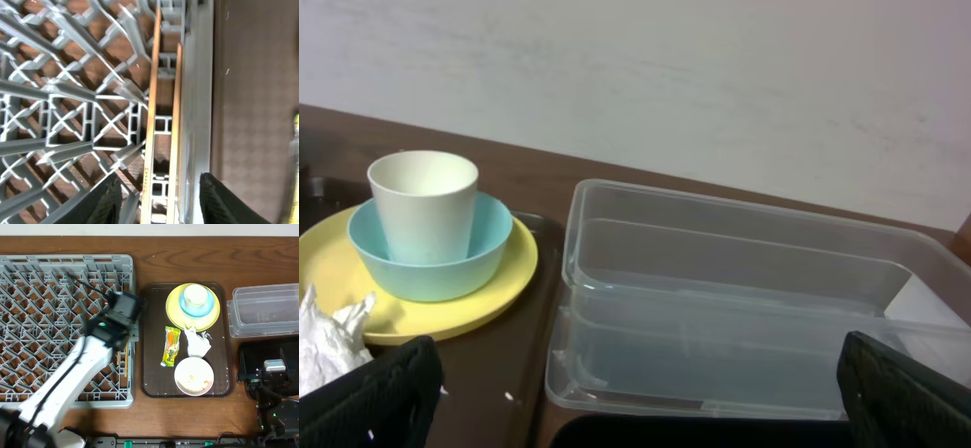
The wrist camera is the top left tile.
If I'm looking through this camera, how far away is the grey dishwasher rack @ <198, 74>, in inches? Approximately 5.1 in
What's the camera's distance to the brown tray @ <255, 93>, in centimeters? Approximately 21.7 cm
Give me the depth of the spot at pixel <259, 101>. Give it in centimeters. Approximately 21.6 cm
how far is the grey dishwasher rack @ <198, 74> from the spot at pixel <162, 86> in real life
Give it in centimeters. Approximately 9.0 cm
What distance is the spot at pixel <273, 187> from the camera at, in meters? Approximately 0.208 m
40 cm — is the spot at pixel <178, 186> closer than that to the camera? Yes
